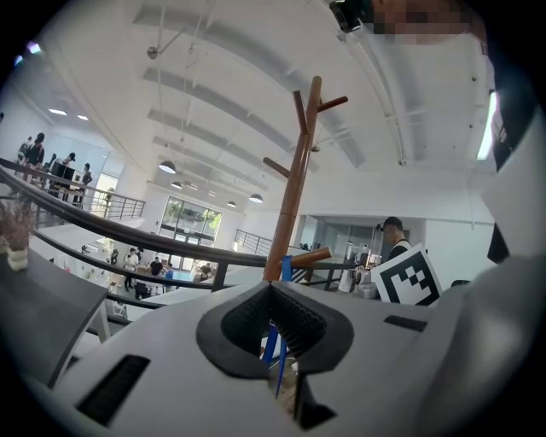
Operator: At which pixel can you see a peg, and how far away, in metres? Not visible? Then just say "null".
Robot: x=308, y=255, 0.19 m
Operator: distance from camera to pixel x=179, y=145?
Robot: around 3.81 m
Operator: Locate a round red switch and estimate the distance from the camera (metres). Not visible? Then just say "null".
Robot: null
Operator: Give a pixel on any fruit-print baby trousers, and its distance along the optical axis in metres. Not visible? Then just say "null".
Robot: null
